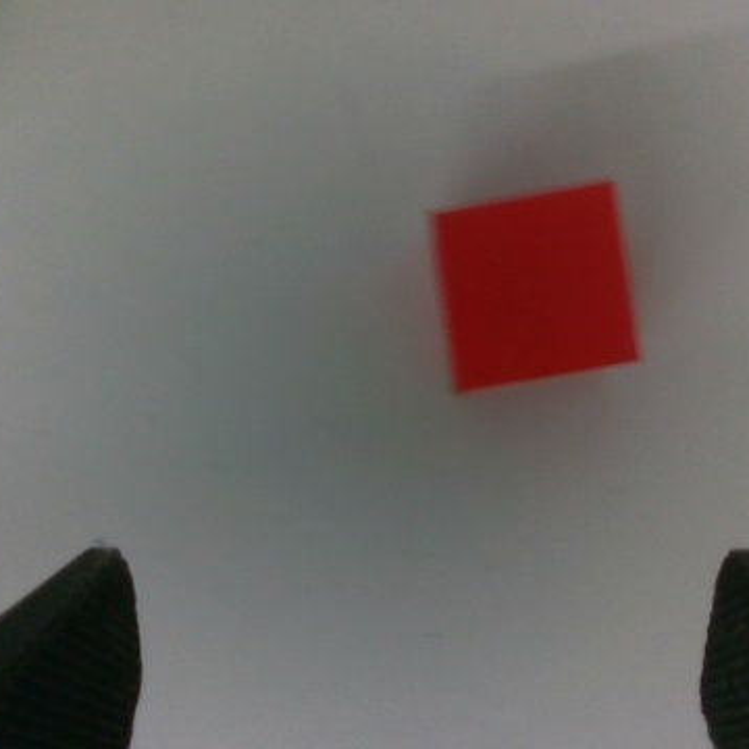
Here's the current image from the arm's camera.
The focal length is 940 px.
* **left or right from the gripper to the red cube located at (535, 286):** right
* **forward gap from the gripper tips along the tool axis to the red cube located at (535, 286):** 0.136 meters
